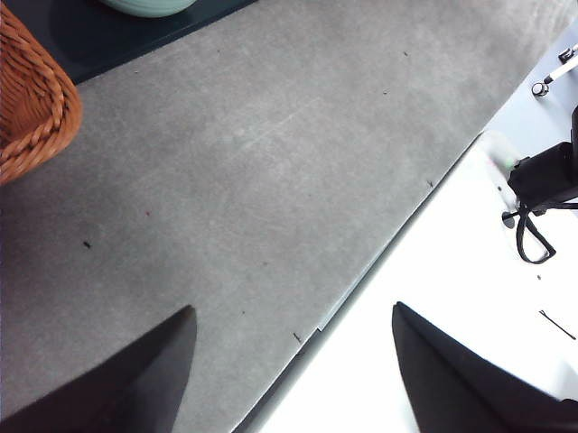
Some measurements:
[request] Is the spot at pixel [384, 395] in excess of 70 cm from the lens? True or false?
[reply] False
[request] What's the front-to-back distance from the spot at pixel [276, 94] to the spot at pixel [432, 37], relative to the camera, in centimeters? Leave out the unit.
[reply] 13.7
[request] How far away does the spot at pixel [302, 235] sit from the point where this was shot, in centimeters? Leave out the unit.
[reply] 33.7
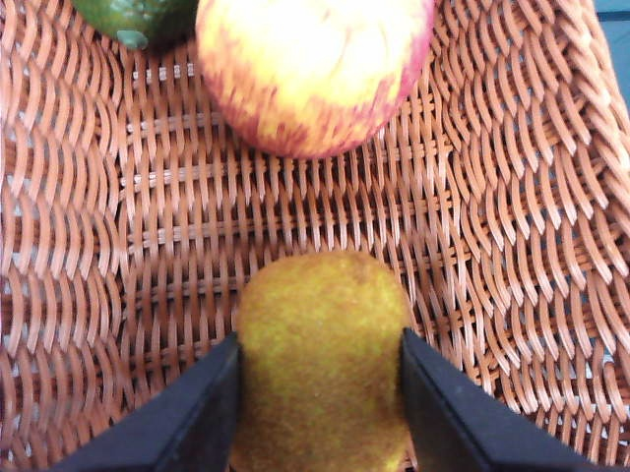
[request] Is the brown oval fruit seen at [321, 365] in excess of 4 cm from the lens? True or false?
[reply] True
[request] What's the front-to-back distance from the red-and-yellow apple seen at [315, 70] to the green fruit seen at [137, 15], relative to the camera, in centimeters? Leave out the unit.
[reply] 2.9
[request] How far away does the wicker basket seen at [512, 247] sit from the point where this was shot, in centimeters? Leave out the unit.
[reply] 15.8
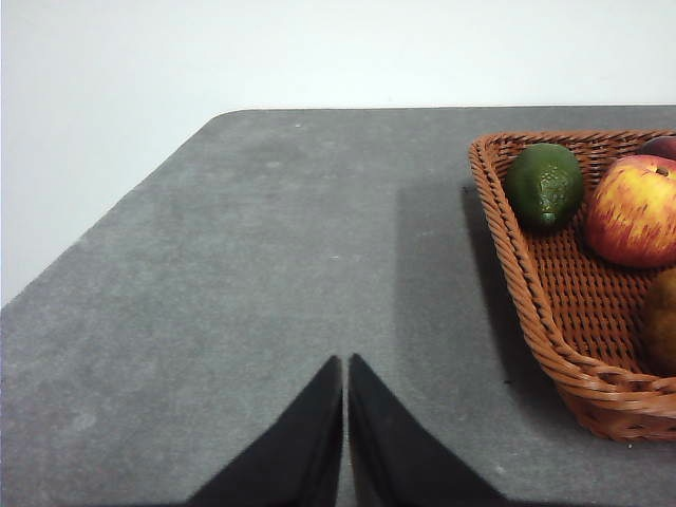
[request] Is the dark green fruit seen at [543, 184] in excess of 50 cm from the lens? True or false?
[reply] False
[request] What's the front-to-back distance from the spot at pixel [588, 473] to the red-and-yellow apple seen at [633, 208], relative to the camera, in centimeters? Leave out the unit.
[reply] 7.9
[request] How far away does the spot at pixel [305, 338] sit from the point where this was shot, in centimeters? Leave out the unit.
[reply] 30.0
